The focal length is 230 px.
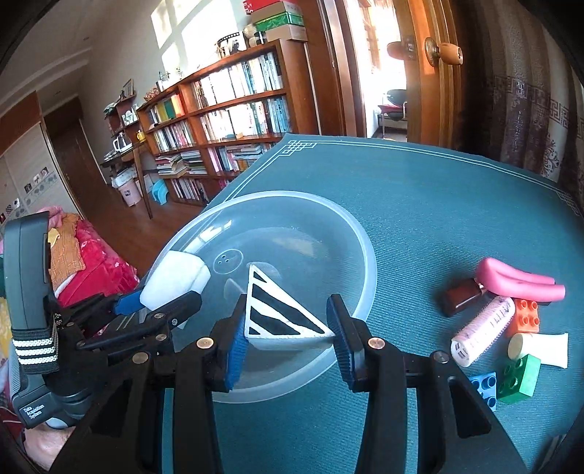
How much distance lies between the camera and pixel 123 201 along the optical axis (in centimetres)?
254.1

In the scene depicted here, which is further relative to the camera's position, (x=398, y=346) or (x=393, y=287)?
(x=393, y=287)

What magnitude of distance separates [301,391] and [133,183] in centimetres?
306.5

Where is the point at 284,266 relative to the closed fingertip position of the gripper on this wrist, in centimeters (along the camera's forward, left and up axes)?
(9.2, 0.5, 1.3)

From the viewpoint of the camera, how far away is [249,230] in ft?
0.881

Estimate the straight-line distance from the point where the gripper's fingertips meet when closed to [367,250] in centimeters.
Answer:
8.3

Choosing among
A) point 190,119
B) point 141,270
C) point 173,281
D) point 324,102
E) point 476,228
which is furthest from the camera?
point 141,270

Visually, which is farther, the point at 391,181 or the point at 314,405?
the point at 391,181

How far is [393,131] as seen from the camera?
246.1cm

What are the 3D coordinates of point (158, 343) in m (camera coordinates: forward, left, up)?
(0.094, 0.067, -0.052)

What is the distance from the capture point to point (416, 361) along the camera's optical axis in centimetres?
6.7

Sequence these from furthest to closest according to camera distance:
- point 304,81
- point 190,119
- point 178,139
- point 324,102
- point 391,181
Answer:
point 178,139 → point 190,119 → point 324,102 → point 304,81 → point 391,181

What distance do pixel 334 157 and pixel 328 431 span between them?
40.1cm

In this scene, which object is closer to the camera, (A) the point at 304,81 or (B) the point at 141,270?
(A) the point at 304,81

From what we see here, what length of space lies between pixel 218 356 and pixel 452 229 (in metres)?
0.261

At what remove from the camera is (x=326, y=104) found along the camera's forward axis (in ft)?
3.336

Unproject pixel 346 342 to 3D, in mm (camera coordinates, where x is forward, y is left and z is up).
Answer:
(79, -23, -39)

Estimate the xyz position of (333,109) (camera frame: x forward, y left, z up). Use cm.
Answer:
(101.7, -24.3, 71.0)

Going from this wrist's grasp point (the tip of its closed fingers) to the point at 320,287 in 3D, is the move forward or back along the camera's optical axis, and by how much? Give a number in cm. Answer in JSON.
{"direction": "forward", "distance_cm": 6.6}

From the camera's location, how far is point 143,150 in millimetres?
1693

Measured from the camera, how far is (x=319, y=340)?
99mm

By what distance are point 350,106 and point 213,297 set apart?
1.322 meters

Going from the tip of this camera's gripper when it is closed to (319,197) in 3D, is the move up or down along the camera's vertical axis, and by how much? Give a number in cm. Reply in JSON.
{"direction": "up", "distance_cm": 8.5}

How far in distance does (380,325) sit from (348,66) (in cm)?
138.0

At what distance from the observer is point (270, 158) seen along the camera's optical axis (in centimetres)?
43.6

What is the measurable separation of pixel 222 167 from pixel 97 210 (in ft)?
9.307

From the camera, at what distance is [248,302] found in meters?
0.113
